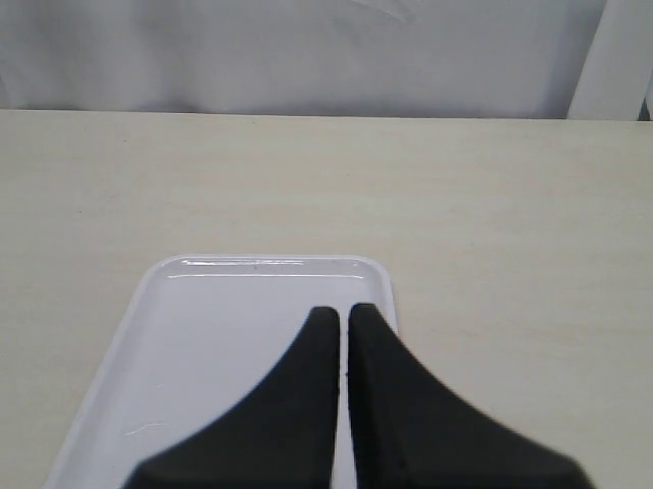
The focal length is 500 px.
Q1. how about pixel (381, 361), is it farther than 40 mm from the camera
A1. Yes

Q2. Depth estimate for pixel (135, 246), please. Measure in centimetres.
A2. ~46.5 cm

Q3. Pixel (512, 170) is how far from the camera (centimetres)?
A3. ~58.3 cm

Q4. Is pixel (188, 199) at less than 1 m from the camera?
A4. Yes

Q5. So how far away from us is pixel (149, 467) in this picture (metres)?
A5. ~0.054 m

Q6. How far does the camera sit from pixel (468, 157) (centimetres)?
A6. ~60.9 cm

